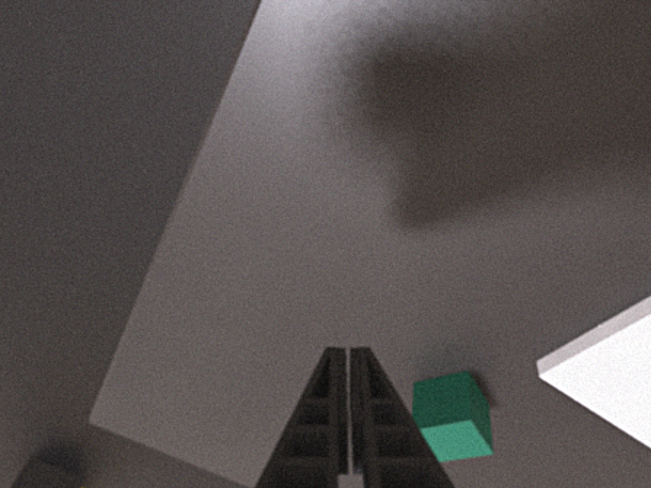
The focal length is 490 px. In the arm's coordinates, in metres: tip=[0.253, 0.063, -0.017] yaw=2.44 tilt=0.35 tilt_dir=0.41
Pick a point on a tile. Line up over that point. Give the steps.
Tile: at (642, 364)
Going straight down, the gripper lands at: (374, 215)
Error right in the picture ~ 0.127 m
Error up in the picture ~ -0.064 m
Picture right, in the arm's axes = (cos(yaw), sin(yaw)) = (cos(2.44), sin(2.44)) = (-0.764, 0.645)
Picture up, in the arm's axes = (-sin(yaw), cos(yaw)) = (-0.645, -0.764)
Move = error right * picture right + error up * picture up = 0.127 * (-0.764, 0.645) + (-0.064) * (-0.645, -0.764) = (-0.056, 0.131) m
Goal = tip + move = (0.253, 0.063) + (-0.056, 0.131) = (0.197, 0.194) m
Length of the move = sqrt((-0.056)**2 + 0.131**2) = 0.142 m
Lined up before moving (within 0.02 m)? 0.142 >= 0.02, so no
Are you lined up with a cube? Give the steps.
Cube: at (453, 417)
Going straight down, the gripper lands at: (374, 215)
Error right in the picture ~ 0.047 m
Error up in the picture ~ -0.097 m
Picture right, in the arm's axes = (cos(yaw), sin(yaw)) = (cos(2.44), sin(2.44)) = (-0.764, 0.645)
Picture up, in the arm's axes = (-sin(yaw), cos(yaw)) = (-0.645, -0.764)
Move = error right * picture right + error up * picture up = 0.047 * (-0.764, 0.645) + (-0.097) * (-0.645, -0.764) = (0.027, 0.104) m
Goal = tip + move = (0.253, 0.063) + (0.027, 0.104) = (0.280, 0.167) m
Length of the move = sqrt(0.027**2 + 0.104**2) = 0.107 m
Lined up (within 0.02 m)? 0.107 >= 0.02, so no
